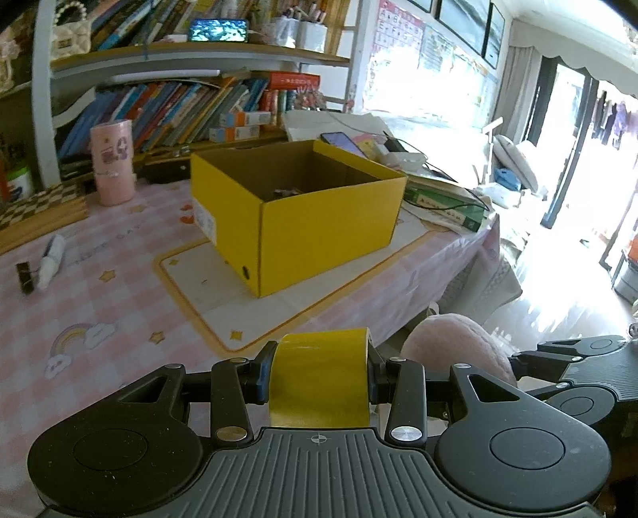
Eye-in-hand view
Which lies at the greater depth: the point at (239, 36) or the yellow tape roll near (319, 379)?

The point at (239, 36), I'd say.

